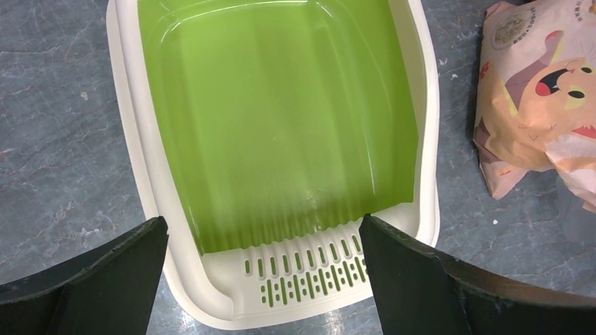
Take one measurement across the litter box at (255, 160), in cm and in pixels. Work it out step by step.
Physical size ≈ 26.2 cm
Edges: (130, 161), (435, 159)
Apparent size = √((435 − 130)² + (161 − 159)²) = 305 px
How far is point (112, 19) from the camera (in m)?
0.237
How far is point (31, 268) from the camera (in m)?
0.363
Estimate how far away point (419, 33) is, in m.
0.277
